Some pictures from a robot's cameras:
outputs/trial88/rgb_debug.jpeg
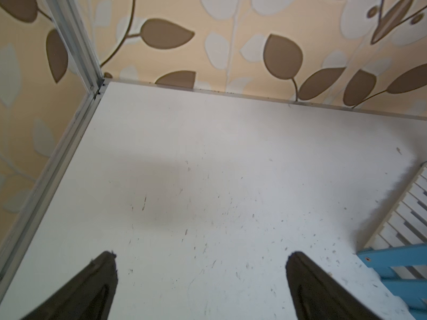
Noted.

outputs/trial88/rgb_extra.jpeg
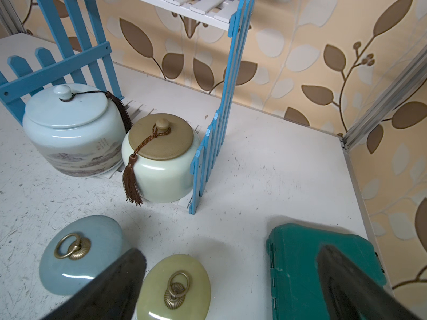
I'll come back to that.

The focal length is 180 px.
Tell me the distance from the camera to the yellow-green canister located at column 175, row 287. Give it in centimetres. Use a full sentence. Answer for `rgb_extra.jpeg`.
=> The yellow-green canister located at column 175, row 287 appears at a camera distance of 20.5 cm.
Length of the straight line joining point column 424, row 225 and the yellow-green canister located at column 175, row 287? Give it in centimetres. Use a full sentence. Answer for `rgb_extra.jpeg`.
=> In the real scene, point column 424, row 225 and the yellow-green canister located at column 175, row 287 are separated by 47.1 cm, point to point.
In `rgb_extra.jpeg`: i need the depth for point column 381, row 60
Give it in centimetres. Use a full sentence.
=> Relative to the camera, point column 381, row 60 sits at a depth of 43.1 cm.
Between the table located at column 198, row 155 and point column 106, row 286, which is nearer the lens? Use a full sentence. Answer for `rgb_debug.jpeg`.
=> Between point column 106, row 286 and the table located at column 198, row 155, the lens is nearest to point column 106, row 286.
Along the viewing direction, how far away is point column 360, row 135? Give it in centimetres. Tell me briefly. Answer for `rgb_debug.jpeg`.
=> Point column 360, row 135 sits 42.8 cm from the camera.
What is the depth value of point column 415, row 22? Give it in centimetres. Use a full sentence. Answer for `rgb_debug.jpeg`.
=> Point column 415, row 22 has a depth from the camera of 35.4 cm.
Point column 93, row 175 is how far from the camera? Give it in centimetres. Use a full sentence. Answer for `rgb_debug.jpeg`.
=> Point column 93, row 175 appears at a camera distance of 27.9 cm.
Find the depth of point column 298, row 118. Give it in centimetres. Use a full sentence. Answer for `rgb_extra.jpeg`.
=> The distance from the camera to point column 298, row 118 is 59.5 cm.
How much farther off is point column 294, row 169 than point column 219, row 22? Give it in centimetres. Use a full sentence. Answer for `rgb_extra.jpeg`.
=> Point column 294, row 169 sits deeper in the scene than point column 219, row 22, by 24.9 cm.
